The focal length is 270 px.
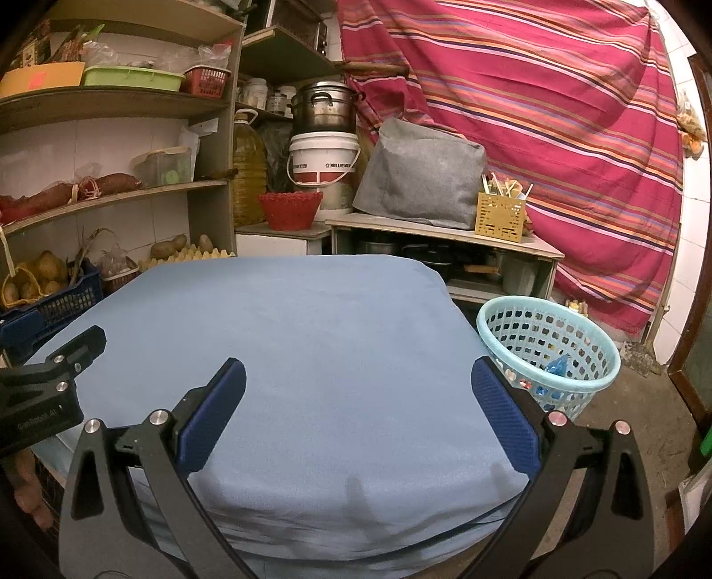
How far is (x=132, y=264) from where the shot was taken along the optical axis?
60.7cm

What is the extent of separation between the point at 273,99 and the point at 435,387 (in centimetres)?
136.2

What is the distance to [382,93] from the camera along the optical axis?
3.441 ft

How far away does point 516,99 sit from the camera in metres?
0.811

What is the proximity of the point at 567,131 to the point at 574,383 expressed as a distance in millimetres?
1146

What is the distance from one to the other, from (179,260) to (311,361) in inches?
30.42

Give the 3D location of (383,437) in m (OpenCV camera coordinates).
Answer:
(0.024, 0.130, 0.206)

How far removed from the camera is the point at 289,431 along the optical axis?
0.683 ft

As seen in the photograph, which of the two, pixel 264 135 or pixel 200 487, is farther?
pixel 264 135

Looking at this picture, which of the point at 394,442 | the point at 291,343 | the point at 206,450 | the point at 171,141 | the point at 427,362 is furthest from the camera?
the point at 171,141

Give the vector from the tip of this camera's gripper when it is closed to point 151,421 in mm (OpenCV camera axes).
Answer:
(-63, 5, -71)

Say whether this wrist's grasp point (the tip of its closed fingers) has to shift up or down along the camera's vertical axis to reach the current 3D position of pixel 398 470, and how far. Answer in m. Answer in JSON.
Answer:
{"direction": "down", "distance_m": 0.106}

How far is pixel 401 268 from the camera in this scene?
0.619 meters

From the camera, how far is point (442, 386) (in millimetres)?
262

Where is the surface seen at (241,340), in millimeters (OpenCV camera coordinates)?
(-150, 74, 336)

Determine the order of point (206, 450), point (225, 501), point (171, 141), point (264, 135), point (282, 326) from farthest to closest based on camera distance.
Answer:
point (264, 135) → point (171, 141) → point (282, 326) → point (225, 501) → point (206, 450)

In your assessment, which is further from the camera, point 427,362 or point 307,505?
point 427,362

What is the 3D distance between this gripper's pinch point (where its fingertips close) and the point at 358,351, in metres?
0.202

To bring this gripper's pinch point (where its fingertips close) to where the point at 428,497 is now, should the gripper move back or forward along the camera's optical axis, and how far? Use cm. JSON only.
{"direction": "forward", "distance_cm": 1.9}

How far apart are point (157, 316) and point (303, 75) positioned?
1.308 m

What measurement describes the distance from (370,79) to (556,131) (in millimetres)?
893

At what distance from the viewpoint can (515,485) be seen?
0.143m

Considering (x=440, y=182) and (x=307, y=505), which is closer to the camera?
(x=307, y=505)

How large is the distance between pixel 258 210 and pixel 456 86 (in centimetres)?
100.2

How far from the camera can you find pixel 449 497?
0.480 feet

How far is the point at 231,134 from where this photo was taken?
788 mm

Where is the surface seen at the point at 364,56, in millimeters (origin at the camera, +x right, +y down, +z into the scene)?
(44, -1117, 1013)
